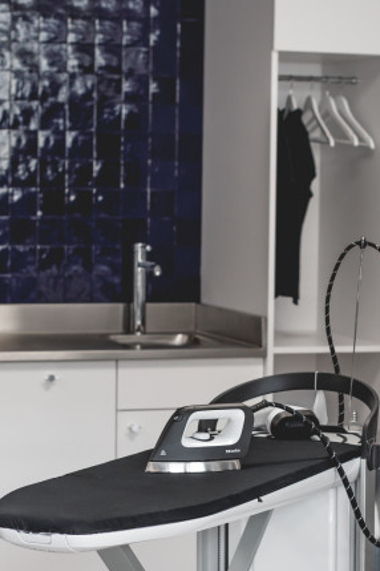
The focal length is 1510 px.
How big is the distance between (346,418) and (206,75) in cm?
226

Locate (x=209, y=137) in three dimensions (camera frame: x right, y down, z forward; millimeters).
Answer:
(72, -545, 5606)

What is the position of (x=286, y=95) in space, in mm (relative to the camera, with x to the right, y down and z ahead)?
(347, -683, 5446)

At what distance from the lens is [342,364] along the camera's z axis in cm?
525

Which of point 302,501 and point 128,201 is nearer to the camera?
point 302,501

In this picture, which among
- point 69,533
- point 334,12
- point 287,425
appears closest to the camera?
point 69,533

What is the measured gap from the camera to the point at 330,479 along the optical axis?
330 cm

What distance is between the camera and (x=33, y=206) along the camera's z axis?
5.50 metres

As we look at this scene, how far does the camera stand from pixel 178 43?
5.62 meters

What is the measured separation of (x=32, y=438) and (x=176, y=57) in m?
1.60

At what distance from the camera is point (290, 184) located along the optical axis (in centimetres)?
522

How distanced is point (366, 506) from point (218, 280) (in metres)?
2.11

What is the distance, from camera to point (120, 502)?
2745 mm

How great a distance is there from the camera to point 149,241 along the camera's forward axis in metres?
5.64

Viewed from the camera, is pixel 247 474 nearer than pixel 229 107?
Yes

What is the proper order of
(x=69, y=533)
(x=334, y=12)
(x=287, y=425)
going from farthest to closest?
1. (x=334, y=12)
2. (x=287, y=425)
3. (x=69, y=533)

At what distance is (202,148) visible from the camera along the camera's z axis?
5.68m

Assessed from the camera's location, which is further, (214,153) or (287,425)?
(214,153)

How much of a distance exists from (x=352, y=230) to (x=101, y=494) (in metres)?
2.67

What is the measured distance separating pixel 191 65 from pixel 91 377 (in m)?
1.37

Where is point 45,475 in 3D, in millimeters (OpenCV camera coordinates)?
(-464, 613, 4876)

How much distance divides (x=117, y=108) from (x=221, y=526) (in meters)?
2.42

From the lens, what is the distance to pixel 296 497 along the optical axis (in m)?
3.12
